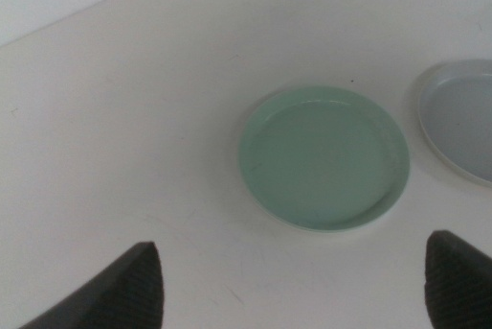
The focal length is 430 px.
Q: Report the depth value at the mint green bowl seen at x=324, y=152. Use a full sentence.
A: The mint green bowl seen at x=324, y=152 sits 47.1 centimetres from the camera.
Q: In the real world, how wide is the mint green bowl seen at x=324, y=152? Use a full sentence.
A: The mint green bowl seen at x=324, y=152 has a width of 17.9 centimetres.
